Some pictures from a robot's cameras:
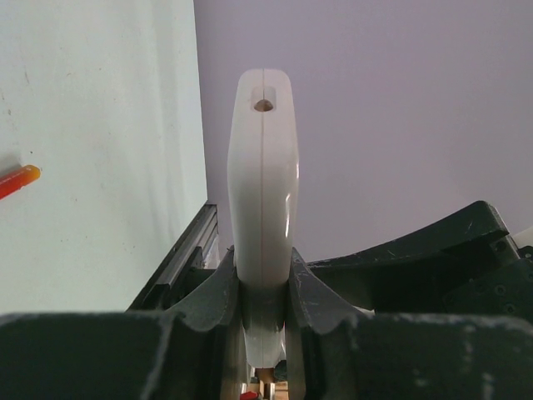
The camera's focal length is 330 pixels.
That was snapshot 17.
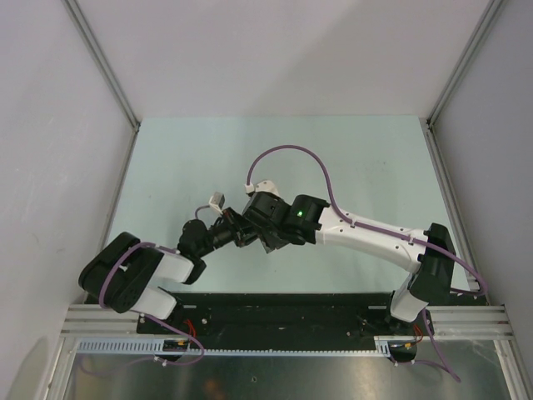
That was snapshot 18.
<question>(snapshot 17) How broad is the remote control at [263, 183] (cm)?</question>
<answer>Something like 1.6 cm.</answer>
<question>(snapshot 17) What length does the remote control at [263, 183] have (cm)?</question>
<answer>It's about 10.5 cm long.</answer>
